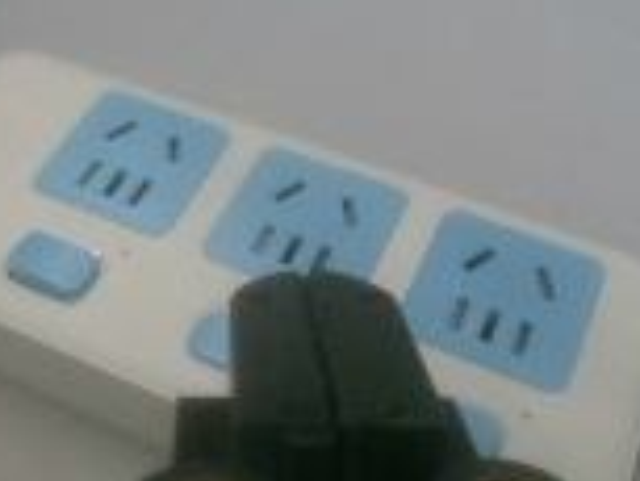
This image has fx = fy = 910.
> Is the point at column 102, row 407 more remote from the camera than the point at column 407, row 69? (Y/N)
N
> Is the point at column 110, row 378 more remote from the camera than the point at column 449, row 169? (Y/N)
N
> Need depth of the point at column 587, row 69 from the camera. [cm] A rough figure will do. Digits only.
27
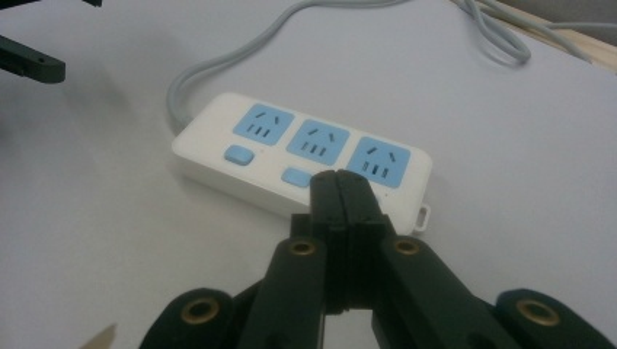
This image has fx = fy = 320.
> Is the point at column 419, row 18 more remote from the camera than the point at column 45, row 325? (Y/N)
Y
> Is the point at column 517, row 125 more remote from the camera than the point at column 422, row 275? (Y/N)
Y
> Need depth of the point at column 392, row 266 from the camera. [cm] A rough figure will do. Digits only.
7
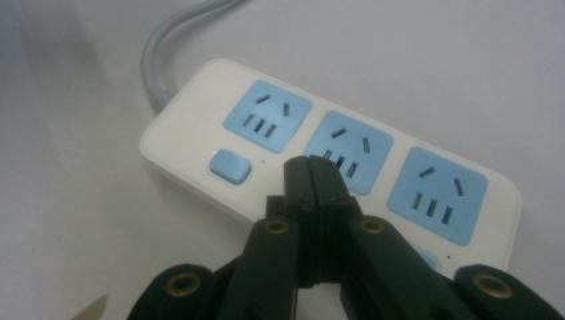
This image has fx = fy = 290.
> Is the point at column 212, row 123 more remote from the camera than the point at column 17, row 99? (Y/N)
N
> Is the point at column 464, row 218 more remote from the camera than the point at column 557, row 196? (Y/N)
N
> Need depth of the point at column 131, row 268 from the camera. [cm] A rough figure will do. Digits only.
14
